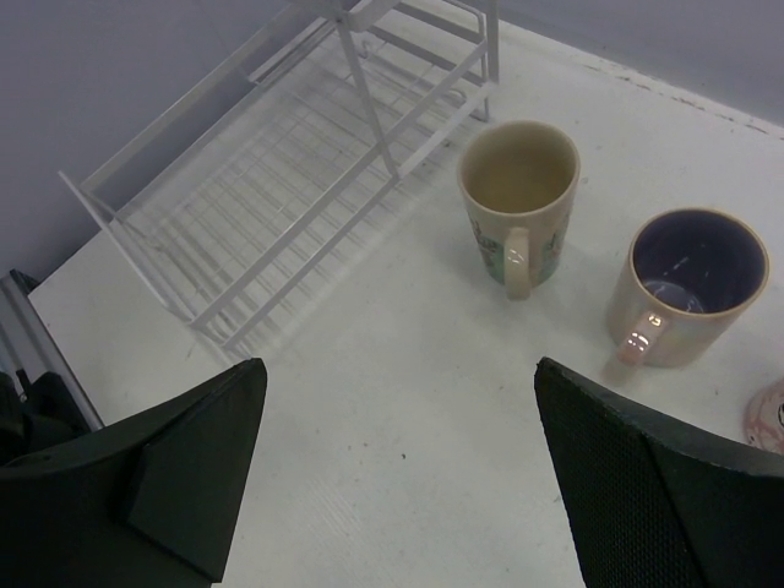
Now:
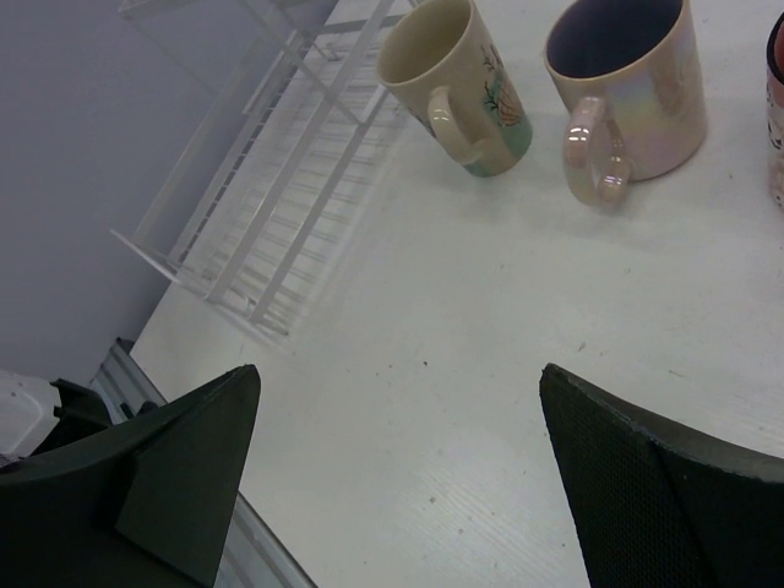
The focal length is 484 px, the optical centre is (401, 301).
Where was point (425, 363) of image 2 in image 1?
[404, 455]
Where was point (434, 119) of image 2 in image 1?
[507, 258]
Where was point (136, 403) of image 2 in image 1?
[34, 371]
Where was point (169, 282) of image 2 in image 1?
[99, 229]
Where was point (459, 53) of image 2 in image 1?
[553, 207]
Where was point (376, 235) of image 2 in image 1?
[375, 293]
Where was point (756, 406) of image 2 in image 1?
out of view
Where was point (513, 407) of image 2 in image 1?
[483, 533]
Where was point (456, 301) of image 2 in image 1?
[448, 404]
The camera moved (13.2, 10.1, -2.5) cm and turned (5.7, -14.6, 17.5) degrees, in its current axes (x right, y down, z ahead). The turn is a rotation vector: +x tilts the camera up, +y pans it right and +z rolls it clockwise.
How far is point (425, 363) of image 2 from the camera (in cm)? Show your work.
In image 1: (404, 455)
Lens distortion: small
With the camera's turn undone = (404, 455) rotated by (-5.7, 14.6, -17.5) degrees = (590, 490)
Shift in x = 590 − 425 = 165 px
Pixels from centre = 590 − 401 = 189 px
Depth = (focal length × move right − pixels from centre × move ahead) ÷ shift = (484 × 13.2 − 189 × (-2.5)) ÷ 165 = (6388.8 − (-472.5)) ÷ 165 = 6861.3 ÷ 165 = 41.6 cm
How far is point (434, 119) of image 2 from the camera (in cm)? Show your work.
In image 1: (507, 258)
Lens distortion: small
With the camera's turn undone = (507, 258) rotated by (-5.7, 14.6, -17.5) degrees = (631, 252)
Shift in x = 631 − 434 = 197 px
Pixels from centre = 631 − 401 = 230 px
Depth = (focal length × move right − pixels from centre × move ahead) ÷ shift = (484 × 13.2 − 230 × (-2.5)) ÷ 197 = (6388.8 − (-575)) ÷ 197 = 6963.8 ÷ 197 = 35.3 cm
